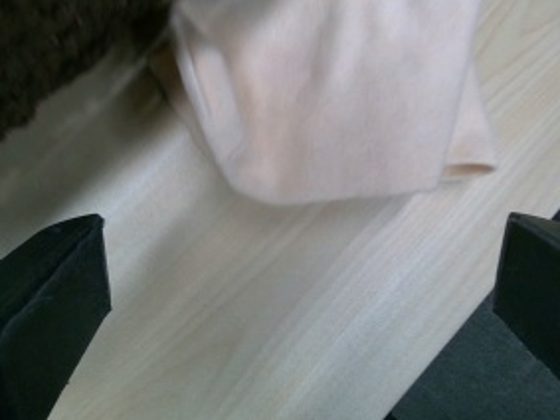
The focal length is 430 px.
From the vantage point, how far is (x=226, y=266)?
161 mm

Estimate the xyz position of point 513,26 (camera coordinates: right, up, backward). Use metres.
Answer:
(0.103, 0.081, -0.193)

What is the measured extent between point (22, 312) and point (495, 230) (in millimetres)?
186

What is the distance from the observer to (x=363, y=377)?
0.578ft

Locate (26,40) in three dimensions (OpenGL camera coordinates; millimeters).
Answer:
(-65, 43, -105)

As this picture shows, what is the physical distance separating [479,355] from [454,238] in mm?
133

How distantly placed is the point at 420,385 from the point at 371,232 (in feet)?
0.537

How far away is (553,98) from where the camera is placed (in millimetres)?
199

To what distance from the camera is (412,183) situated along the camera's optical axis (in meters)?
0.149

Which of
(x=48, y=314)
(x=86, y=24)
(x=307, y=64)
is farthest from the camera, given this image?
(x=307, y=64)

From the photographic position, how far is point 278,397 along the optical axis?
6.57 inches

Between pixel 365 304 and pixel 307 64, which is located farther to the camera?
pixel 365 304

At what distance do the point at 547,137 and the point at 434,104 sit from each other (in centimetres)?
8.6

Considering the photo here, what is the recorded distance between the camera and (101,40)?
138 millimetres

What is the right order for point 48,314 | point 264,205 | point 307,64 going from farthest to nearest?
point 264,205, point 307,64, point 48,314

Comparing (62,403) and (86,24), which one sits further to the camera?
(62,403)

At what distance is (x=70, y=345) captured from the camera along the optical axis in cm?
7.5

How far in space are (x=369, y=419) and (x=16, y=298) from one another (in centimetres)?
15.6

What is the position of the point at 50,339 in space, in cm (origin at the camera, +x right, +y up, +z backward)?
(-3.8, -2.1, -6.9)

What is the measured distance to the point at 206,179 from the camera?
6.26 inches

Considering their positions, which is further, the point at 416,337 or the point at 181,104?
the point at 416,337

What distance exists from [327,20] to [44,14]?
0.087 metres

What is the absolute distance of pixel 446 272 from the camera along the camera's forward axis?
186mm
